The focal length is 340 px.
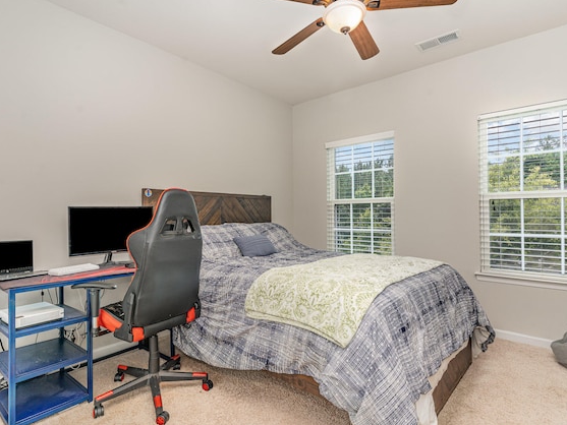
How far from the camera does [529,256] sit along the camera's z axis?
315 cm

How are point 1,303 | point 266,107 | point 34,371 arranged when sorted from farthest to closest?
point 266,107 → point 1,303 → point 34,371

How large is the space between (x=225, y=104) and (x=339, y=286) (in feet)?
9.15

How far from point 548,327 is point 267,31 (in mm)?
3548

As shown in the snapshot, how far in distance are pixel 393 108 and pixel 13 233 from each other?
147 inches

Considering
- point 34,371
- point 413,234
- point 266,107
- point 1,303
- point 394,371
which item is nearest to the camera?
point 394,371

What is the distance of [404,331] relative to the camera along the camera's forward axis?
5.65 ft

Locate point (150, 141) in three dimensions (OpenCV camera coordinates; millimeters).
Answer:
(-1249, -662, 3151)

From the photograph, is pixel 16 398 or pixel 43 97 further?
pixel 43 97

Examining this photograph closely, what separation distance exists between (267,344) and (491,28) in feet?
10.3

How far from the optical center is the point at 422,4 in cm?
190

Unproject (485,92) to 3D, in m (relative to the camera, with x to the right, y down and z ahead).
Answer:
(1.95, -1.17, 3.31)

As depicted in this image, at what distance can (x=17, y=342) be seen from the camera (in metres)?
2.36

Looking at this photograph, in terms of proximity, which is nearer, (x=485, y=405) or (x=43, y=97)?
(x=485, y=405)

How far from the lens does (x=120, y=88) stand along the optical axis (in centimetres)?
293

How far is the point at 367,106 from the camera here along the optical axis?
161 inches

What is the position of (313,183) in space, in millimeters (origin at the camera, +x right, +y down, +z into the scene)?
(404, -398, 4655)

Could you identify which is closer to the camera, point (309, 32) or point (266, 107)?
point (309, 32)

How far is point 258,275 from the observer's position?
2272 mm

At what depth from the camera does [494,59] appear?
325 centimetres

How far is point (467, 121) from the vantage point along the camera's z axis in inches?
134

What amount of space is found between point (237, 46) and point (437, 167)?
236 cm

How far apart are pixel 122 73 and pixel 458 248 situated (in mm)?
3599
